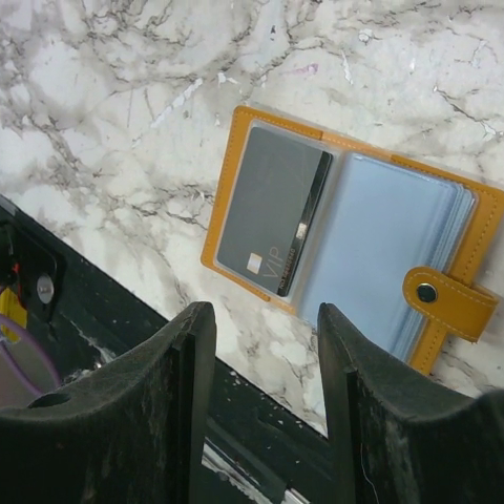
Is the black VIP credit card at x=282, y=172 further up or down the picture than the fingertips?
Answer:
In the picture, the black VIP credit card at x=282, y=172 appears further up.
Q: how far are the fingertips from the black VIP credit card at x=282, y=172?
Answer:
I'd put it at 12cm.
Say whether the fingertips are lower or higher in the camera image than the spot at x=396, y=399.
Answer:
The fingertips are higher in the camera image.
